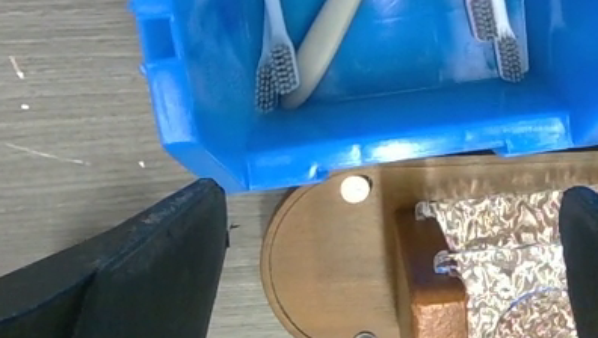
The scene depth at pixel (337, 337) is 12in.
As for pixel (500, 325) and pixel (83, 14), the farther away is pixel (83, 14).
From where the picture was taken, pixel (562, 104) is about 10in away.
The depth of pixel (298, 103) is 12in.
The scene depth at pixel (268, 251) is 12in.
